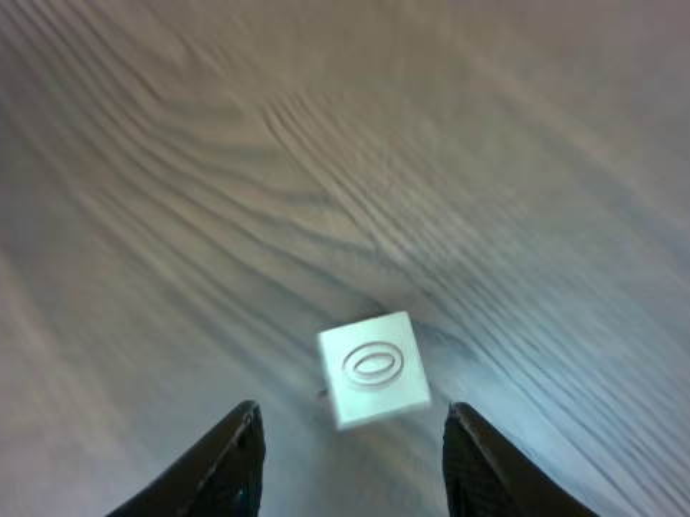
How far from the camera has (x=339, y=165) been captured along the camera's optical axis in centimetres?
19.9

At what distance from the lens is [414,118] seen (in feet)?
0.66

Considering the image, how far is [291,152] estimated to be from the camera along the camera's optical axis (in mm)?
202

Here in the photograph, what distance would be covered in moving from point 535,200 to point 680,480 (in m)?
0.11

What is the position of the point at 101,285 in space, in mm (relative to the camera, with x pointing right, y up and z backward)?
(-101, -11, -195)

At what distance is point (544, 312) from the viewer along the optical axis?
0.18 m

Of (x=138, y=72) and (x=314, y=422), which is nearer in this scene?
(x=314, y=422)

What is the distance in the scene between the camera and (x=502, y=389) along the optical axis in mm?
171

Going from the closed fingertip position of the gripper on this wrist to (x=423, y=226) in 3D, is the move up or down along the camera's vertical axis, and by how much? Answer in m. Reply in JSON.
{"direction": "up", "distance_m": 0.047}

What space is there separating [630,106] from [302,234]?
0.488 ft

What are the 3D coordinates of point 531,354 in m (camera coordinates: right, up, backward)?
(0.070, -0.036, -0.173)

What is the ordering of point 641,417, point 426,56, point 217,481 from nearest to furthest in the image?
point 217,481 → point 641,417 → point 426,56

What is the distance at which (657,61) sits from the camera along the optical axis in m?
0.20

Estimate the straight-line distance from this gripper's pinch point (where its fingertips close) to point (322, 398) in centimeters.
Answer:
8.3

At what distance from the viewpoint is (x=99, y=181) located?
0.21 m

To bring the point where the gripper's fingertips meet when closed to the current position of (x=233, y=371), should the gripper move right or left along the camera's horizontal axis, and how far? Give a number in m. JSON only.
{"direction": "left", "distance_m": 0.044}

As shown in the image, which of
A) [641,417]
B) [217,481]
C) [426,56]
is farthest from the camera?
[426,56]

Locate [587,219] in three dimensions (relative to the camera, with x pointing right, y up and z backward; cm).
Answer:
(9.7, 1.6, -18.4)

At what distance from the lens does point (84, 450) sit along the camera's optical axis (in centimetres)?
17.9

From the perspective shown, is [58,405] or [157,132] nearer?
[58,405]

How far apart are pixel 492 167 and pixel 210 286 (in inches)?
4.96

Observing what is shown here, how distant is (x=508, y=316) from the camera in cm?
17.7

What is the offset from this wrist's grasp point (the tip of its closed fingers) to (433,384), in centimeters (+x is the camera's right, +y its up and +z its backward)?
(3.2, -1.2, -7.8)

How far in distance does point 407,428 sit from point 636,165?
0.14 m

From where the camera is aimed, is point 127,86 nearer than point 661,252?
No

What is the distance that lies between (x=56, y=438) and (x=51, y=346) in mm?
36
